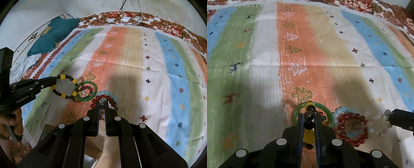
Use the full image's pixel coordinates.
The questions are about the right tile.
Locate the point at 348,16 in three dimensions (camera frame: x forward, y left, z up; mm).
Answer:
(568, -188, 339)

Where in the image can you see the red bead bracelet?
(351,126)

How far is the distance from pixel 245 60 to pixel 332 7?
543mm

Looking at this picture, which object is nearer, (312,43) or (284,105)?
(284,105)

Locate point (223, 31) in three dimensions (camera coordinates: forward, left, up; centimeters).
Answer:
(32.9, 28.1, 17.3)

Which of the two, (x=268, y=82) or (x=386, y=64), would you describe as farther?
(x=386, y=64)

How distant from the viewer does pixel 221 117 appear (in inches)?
7.38

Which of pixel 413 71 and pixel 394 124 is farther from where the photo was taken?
pixel 413 71

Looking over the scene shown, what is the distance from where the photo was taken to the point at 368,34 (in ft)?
1.635

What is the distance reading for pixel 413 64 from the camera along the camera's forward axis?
1.557 ft

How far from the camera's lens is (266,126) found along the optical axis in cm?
20.2

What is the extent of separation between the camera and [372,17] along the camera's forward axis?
0.680 m

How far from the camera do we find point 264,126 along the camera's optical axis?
20.1cm

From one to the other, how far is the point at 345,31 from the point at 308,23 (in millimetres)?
145

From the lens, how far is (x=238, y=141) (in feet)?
0.569

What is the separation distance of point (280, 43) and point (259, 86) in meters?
0.145

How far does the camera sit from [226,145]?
163 millimetres

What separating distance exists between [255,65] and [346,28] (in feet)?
1.261
